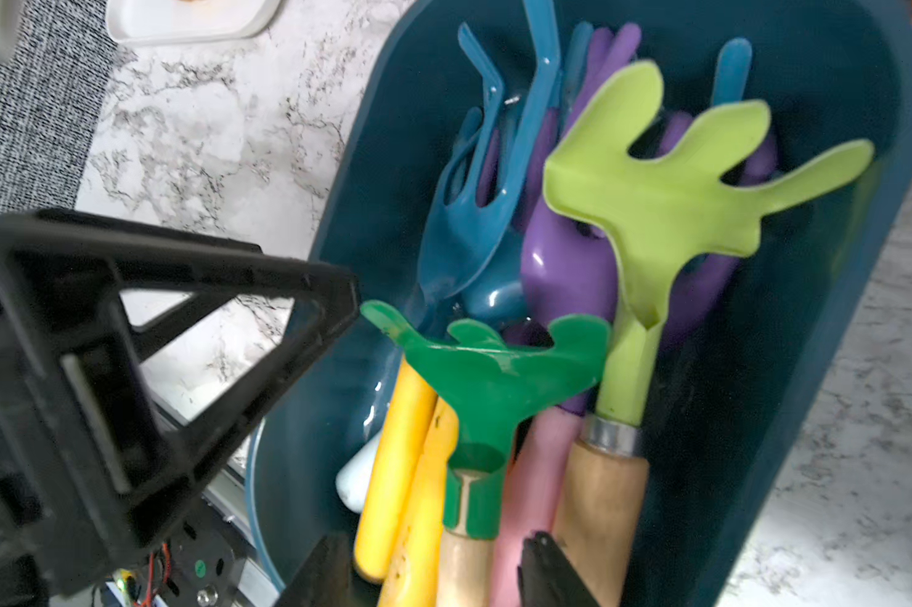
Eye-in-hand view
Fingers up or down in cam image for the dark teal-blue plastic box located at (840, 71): up
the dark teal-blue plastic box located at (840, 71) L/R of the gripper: right
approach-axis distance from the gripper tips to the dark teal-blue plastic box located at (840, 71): 6.8 cm
